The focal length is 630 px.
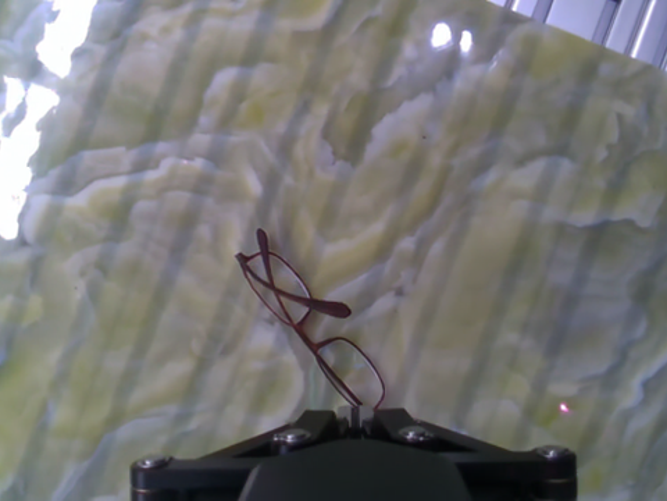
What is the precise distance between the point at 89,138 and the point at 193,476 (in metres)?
0.323

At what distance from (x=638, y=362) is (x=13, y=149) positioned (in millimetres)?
405

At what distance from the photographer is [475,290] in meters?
0.384

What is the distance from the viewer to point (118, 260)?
394 millimetres

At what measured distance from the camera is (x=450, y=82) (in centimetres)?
38.3

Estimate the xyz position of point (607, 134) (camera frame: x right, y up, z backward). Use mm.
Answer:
(169, 71, -379)

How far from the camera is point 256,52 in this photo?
0.389m

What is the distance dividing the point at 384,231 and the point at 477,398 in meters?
0.118

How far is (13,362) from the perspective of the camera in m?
0.398

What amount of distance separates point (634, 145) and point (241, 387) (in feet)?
0.933

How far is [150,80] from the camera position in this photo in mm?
392

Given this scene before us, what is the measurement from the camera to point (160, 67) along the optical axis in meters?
0.392

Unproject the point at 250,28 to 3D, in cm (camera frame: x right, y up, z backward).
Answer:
(-5.1, 13.6, -38.9)

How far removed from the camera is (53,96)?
39.5cm

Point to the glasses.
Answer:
[306, 333]
